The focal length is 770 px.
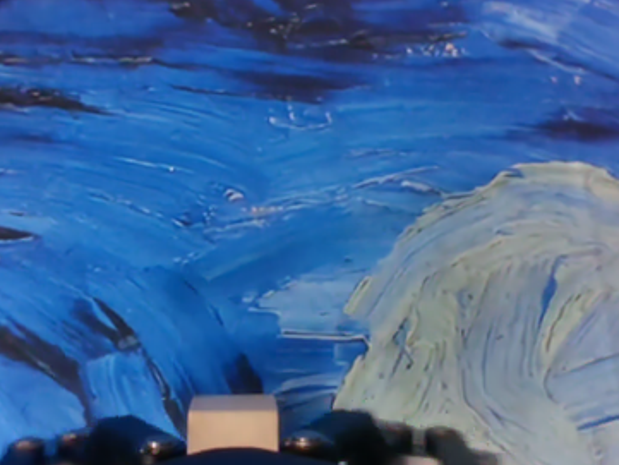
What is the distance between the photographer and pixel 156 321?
0.923ft

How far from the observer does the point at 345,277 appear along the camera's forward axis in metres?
0.287

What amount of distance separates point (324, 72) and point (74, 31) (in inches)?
3.72

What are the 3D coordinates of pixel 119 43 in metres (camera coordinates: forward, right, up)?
(0.282, -0.071, 0.070)

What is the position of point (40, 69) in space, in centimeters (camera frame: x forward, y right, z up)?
(27.9, -10.0, 6.0)

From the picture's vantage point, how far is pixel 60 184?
0.915 feet

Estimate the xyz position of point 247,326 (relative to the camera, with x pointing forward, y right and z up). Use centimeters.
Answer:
(28.4, -2.3, -3.5)

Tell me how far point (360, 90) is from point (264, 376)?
11.1 centimetres

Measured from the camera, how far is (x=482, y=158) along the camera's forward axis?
29.1 centimetres

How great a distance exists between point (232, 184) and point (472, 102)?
0.094 metres

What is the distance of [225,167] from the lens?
0.284m

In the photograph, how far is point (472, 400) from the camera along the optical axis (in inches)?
11.41

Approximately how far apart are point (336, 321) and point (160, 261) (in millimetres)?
68

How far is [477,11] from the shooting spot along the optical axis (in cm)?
29.2

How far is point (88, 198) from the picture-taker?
0.280m

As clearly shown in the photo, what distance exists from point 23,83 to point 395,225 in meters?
0.147

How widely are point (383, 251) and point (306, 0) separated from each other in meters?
0.097

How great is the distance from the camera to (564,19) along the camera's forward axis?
29.4 cm
